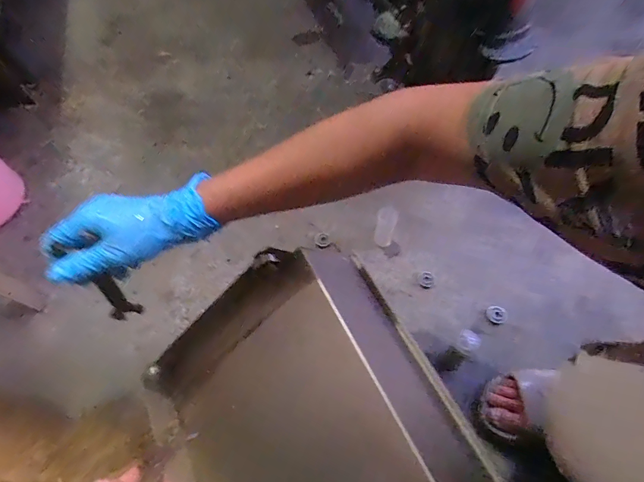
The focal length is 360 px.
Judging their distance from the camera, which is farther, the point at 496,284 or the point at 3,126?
the point at 3,126

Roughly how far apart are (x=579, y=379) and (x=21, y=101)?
1.341m

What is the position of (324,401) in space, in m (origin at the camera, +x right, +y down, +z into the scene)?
(0.004, 0.211, 0.471)

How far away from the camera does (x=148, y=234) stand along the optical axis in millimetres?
322

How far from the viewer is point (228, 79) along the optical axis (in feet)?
3.460

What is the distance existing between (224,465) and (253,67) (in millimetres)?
1006

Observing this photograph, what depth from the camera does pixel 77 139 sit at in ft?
3.228

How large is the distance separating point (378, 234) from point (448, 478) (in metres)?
0.419

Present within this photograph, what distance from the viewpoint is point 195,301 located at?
2.331ft

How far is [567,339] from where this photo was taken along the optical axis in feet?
2.148

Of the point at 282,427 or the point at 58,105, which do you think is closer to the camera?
the point at 282,427

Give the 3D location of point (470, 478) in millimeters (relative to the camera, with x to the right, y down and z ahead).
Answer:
(163, 263, 395)

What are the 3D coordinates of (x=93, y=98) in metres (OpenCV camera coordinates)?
(-0.710, -0.444, 1.113)

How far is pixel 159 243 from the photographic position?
1.076ft

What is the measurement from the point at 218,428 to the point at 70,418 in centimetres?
33.7

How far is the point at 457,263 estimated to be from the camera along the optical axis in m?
0.715

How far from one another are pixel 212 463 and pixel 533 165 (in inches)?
18.77

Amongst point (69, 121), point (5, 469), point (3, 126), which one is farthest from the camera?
point (69, 121)

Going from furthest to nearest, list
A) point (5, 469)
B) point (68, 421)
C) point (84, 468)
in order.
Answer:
point (68, 421) > point (84, 468) > point (5, 469)

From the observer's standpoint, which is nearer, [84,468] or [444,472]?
[444,472]

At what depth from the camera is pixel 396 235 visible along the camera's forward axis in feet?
2.465

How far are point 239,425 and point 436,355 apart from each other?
35.3cm

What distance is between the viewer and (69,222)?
0.319 metres
